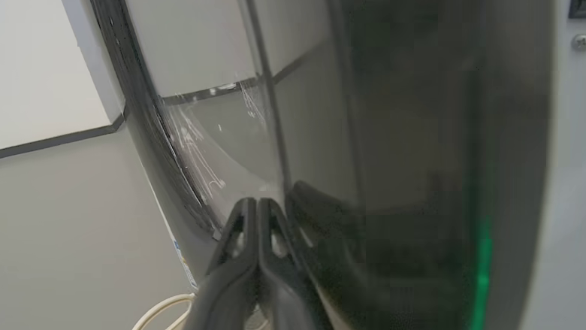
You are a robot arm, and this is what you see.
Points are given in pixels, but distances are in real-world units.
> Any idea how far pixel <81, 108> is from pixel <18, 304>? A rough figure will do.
88 cm
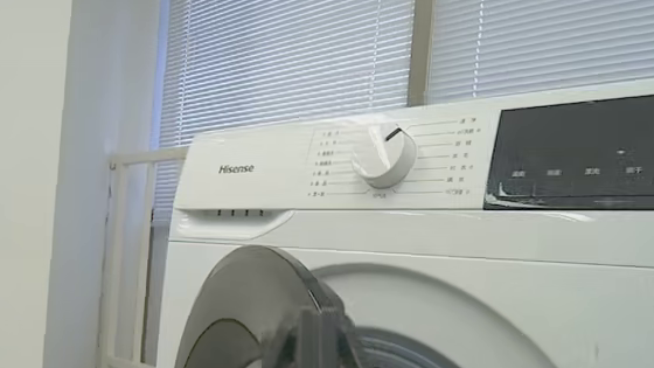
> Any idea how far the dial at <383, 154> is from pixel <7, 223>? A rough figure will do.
127 cm
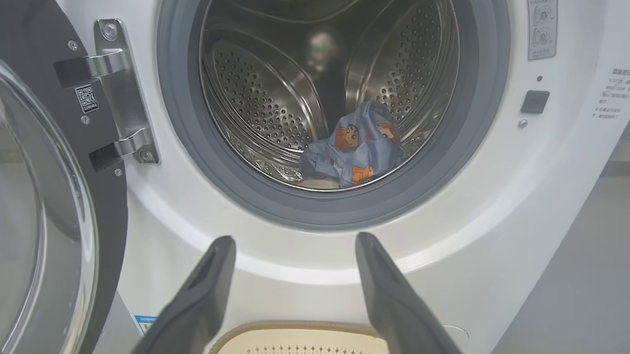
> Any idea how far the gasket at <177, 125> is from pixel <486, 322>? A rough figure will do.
48 cm
